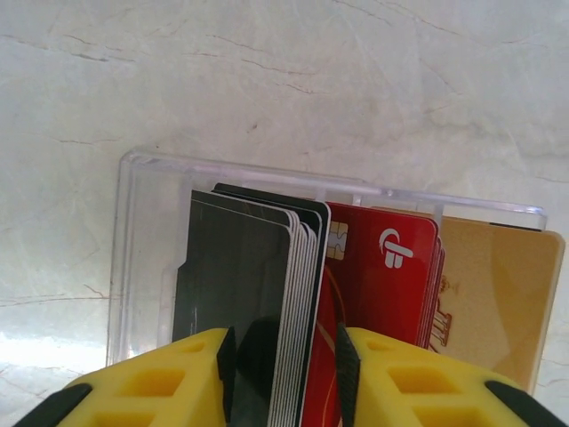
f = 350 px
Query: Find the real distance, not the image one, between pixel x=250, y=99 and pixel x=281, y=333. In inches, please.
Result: about 3.4 inches
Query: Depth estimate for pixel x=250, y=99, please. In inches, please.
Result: about 5.1 inches
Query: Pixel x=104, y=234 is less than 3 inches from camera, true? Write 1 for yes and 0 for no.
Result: 0
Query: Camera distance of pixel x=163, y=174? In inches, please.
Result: about 4.8 inches
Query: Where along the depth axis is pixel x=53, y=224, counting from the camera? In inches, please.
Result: about 4.5 inches
